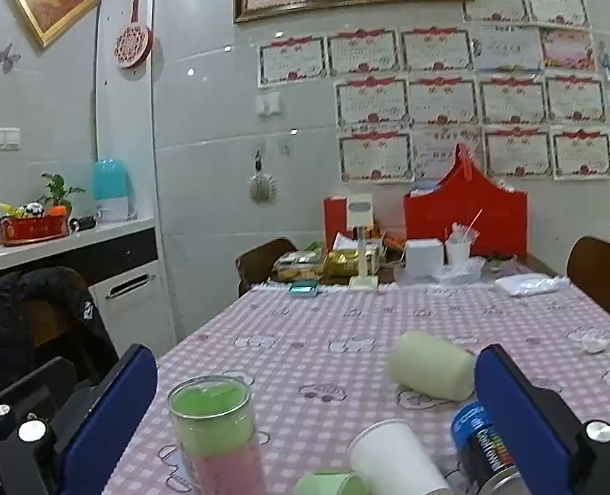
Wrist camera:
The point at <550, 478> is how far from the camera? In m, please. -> ~0.066 meters
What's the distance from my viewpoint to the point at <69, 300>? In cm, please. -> ~105.6 centimeters
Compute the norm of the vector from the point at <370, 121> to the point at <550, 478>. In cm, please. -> ~147.7 centimeters
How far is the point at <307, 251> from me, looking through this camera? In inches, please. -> ~48.3 inches
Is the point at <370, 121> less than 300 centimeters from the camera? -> yes
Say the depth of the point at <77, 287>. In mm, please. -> ~1117 millimeters
